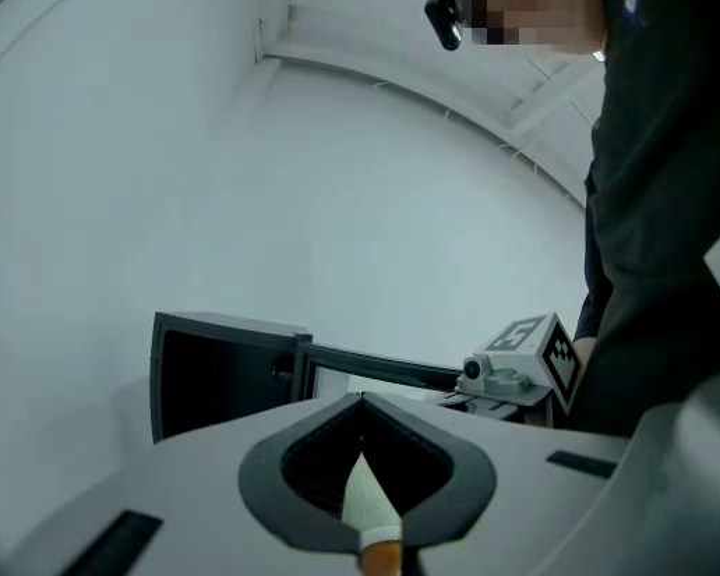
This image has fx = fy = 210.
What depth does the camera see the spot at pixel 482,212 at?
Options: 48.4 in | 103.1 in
48.4 in
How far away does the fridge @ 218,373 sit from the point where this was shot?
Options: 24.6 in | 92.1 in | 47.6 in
24.6 in
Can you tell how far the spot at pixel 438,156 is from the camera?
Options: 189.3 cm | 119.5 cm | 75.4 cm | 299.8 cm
119.5 cm
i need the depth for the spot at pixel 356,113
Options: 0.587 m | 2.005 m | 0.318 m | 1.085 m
1.085 m
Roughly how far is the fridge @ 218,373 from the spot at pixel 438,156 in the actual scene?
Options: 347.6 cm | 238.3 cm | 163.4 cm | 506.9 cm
163.4 cm
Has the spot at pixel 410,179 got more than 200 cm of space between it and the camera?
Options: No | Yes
No
